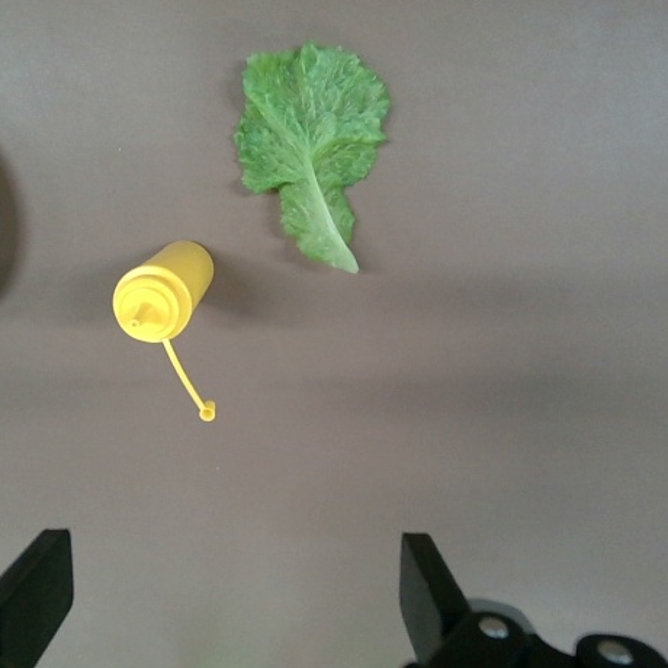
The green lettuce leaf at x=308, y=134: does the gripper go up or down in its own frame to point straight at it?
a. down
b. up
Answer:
b
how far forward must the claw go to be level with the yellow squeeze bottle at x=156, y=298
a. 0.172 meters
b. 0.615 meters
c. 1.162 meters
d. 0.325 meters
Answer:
a
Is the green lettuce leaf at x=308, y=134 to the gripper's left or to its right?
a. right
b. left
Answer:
a
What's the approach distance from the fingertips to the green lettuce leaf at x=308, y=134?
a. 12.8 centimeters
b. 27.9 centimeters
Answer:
b
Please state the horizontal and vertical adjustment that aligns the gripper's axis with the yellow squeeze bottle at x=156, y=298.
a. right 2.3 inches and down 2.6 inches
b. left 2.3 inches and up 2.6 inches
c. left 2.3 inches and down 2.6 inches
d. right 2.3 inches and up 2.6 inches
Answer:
b
